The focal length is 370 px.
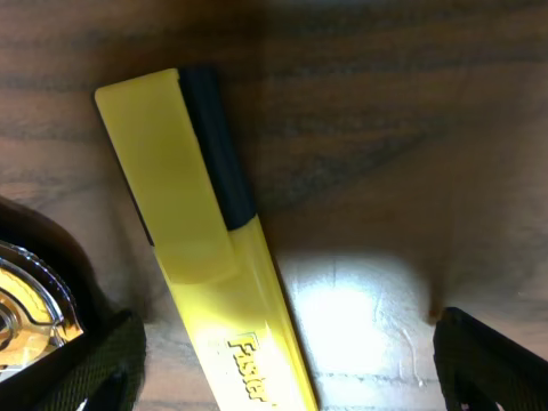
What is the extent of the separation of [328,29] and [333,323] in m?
0.07

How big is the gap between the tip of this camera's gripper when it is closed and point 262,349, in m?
0.007

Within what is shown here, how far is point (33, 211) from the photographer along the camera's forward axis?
0.10 metres

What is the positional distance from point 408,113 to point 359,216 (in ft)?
0.09

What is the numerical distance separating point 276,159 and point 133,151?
31 millimetres

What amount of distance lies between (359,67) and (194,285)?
6.0 cm

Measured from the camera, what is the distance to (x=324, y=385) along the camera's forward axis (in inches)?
4.38

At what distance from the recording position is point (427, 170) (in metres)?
0.09

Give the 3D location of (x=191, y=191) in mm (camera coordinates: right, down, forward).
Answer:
(-17, -3, 76)

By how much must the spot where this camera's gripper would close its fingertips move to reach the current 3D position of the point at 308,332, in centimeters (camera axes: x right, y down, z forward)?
(0.7, 0.2, 0.9)

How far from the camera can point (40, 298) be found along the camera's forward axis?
9.1 centimetres

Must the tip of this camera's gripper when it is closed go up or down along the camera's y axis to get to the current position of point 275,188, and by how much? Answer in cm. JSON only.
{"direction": "up", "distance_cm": 3.8}

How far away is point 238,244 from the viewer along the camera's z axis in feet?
0.27

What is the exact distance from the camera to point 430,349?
0.341 feet

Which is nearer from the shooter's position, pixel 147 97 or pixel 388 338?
pixel 147 97

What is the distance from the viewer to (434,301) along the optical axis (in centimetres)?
9.8

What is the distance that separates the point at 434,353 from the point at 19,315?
4.13 inches

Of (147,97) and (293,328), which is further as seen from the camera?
(293,328)

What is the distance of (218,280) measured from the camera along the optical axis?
0.279ft

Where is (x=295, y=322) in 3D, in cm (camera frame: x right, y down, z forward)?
(0.6, 3.3, 10.3)

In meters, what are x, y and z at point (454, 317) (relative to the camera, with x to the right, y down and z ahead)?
(0.042, 0.026, 0.085)

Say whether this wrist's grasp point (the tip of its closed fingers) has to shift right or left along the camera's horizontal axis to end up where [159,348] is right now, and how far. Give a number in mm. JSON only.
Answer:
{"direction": "left", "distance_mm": 37}

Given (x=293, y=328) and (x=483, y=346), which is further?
(x=293, y=328)

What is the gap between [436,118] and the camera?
0.265 feet

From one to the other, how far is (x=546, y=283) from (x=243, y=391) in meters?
0.09
